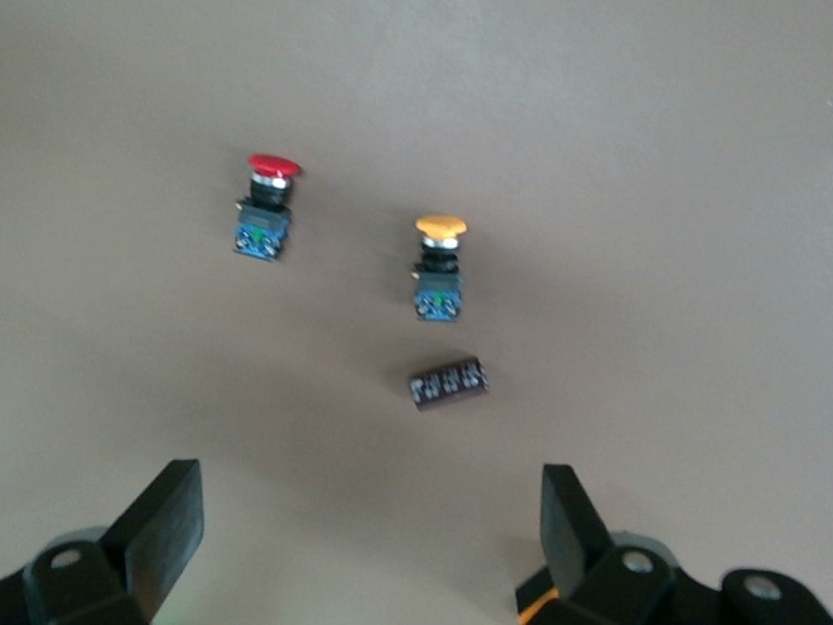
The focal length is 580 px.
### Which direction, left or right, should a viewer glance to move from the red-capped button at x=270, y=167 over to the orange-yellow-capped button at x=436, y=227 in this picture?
right

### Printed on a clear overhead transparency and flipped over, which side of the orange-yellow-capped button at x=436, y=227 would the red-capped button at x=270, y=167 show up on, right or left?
right

